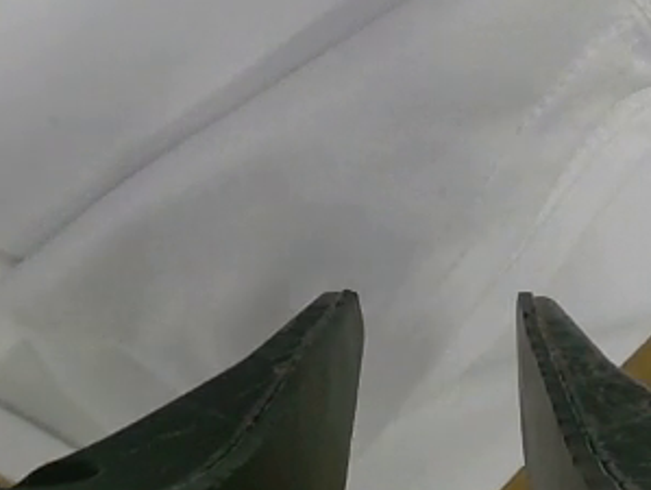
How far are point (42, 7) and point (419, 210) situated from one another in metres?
0.077

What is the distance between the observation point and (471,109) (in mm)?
162

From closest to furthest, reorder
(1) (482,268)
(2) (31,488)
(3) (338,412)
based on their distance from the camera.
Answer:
(2) (31,488) < (3) (338,412) < (1) (482,268)

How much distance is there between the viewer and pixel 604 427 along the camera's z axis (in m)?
0.083

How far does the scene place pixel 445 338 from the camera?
186 mm

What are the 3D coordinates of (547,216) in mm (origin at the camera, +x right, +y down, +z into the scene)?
(48, -6, 182)

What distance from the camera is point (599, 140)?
176mm

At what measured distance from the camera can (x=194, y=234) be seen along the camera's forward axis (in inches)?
6.54

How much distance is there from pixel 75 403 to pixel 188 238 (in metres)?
0.047

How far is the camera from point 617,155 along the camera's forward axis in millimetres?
180

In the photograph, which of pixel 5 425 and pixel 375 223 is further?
pixel 5 425

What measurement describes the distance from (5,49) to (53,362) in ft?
0.204

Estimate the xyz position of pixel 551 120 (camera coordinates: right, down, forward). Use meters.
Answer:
(0.046, -0.025, 0.168)

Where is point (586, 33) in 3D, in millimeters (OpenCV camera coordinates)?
(51, -41, 159)

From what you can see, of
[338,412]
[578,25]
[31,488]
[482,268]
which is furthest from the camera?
[482,268]

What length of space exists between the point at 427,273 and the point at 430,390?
3.2cm

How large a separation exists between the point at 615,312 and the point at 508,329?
0.029m

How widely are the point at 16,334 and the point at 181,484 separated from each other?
0.387 ft

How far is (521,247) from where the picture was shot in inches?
7.17

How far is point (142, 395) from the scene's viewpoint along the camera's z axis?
18.3 centimetres

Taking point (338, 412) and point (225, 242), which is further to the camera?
point (225, 242)

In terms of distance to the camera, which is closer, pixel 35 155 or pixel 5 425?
pixel 35 155

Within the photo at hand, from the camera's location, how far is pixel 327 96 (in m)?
0.159
